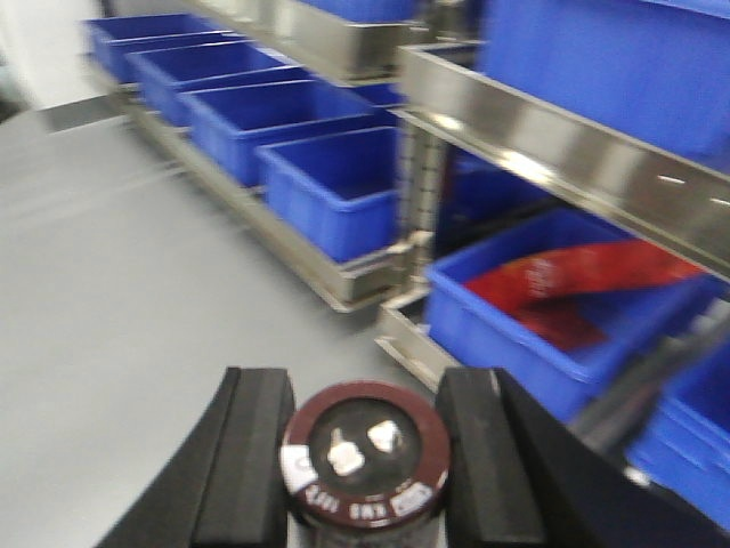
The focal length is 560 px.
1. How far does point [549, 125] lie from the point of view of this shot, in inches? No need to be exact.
It's about 29 inches away.
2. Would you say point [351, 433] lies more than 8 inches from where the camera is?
No.
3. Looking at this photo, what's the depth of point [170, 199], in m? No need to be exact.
The camera is 2.06 metres from point [170, 199].
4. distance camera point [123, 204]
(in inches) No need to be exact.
I'd say 80 inches.
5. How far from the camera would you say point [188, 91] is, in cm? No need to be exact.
Depth: 169 centimetres.
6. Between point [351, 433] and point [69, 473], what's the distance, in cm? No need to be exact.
131 centimetres or so.
